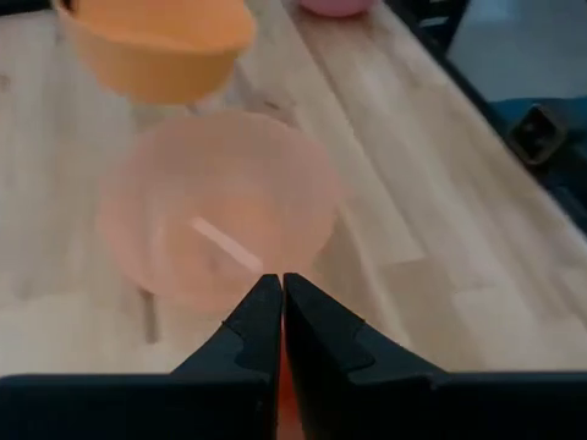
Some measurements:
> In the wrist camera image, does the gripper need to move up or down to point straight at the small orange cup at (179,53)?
It's up.
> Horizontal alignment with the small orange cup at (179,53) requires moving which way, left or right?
For the small orange cup at (179,53), it's left.
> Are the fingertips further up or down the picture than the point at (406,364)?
The fingertips are further up in the picture.
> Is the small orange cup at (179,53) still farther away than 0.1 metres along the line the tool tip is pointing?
Yes.
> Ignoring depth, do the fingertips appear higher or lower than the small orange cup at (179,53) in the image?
In the image, the fingertips appear lower than the small orange cup at (179,53).
